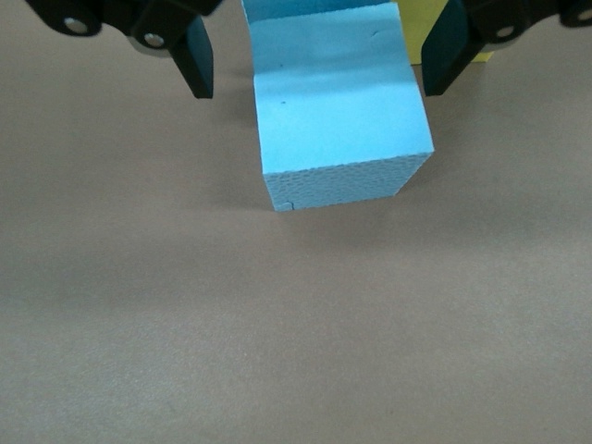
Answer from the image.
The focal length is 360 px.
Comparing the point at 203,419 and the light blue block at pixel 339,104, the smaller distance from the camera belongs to the light blue block at pixel 339,104.
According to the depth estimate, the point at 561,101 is 18.5 cm from the camera.
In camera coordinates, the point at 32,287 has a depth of 17.5 cm.
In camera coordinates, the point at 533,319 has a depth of 16.3 cm.
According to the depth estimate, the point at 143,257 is 17.6 cm from the camera.
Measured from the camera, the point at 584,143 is 18.0 cm away.
